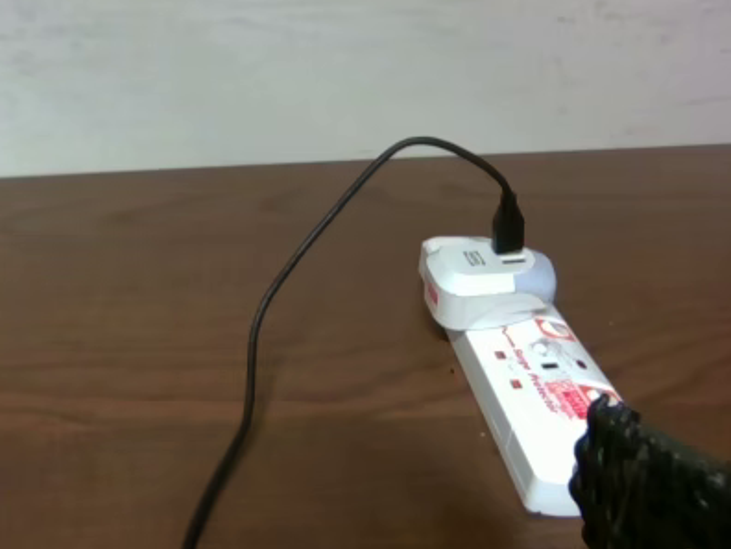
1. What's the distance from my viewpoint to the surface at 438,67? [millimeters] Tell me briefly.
From the lens, the surface at 438,67 is about 581 millimetres away.
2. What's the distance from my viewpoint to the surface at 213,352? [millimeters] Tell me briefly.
From the lens, the surface at 213,352 is about 360 millimetres away.
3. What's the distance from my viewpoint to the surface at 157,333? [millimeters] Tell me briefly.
From the lens, the surface at 157,333 is about 371 millimetres away.
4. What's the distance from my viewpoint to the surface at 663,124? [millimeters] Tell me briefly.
From the lens, the surface at 663,124 is about 653 millimetres away.
